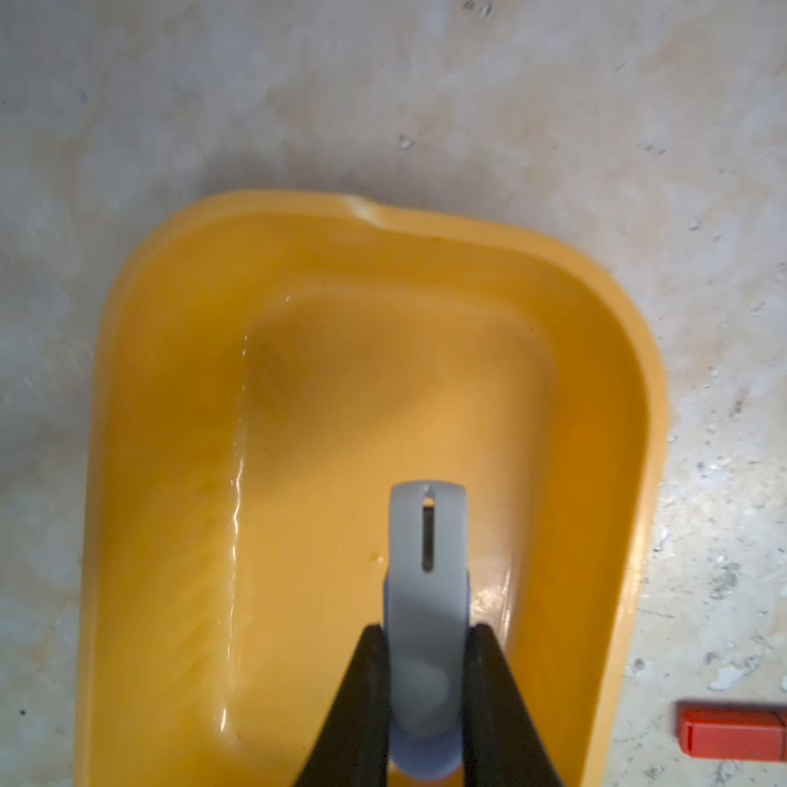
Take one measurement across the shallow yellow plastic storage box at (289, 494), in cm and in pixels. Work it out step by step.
Actual size ≈ 15.7 cm
Opposite edges: (89, 484), (652, 514)
Apparent size = sqrt((652 - 89)^2 + (514 - 484)^2) = 564 px
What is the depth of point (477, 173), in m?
0.180
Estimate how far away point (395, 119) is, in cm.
18.1
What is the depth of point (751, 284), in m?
0.175
